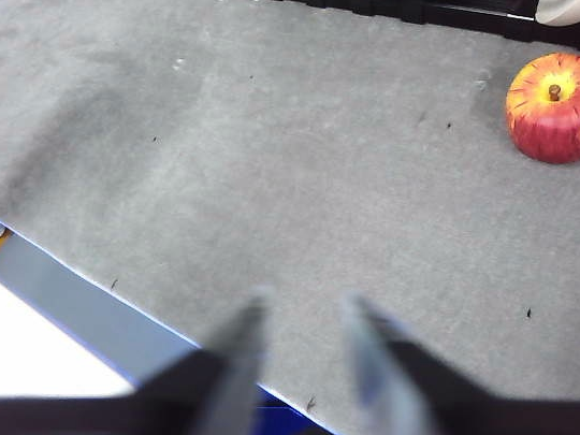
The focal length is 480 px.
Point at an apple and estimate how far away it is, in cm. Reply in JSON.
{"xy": [561, 100], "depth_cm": 32.2}
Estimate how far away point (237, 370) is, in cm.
9.1
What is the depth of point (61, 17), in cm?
68.8
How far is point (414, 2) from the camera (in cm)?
45.5
